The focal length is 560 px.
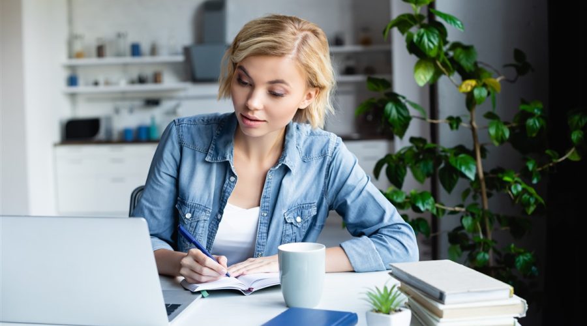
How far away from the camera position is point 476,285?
78 centimetres

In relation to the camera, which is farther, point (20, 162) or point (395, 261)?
point (20, 162)

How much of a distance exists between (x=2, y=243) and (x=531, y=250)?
2609mm

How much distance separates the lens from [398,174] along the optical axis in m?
2.39

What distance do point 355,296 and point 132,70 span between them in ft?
18.4

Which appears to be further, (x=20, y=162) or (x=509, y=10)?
(x=20, y=162)

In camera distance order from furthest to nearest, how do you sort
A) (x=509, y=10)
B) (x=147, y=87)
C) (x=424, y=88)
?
(x=147, y=87), (x=424, y=88), (x=509, y=10)

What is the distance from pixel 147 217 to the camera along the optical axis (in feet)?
4.40

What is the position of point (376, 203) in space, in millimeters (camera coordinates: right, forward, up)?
(198, 1327, -96)

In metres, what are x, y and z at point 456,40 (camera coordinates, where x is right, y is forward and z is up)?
(0.83, 2.84, 0.63)

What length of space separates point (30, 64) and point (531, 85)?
4.44 metres

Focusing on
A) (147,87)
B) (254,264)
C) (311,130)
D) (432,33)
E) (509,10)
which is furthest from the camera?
(147,87)

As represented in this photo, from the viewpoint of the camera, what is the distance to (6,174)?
17.0ft

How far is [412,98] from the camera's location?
15.8 ft

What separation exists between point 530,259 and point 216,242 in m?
1.56

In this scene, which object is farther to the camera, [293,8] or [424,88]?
[293,8]

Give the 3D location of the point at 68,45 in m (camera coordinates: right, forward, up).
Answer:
(-2.49, 6.17, 1.30)

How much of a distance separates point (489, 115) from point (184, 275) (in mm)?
1820

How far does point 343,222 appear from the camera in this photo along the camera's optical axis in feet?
5.09

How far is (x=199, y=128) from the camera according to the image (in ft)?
4.74

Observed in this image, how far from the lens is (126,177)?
5.59 meters

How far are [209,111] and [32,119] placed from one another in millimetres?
1706

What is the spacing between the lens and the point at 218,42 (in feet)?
19.0
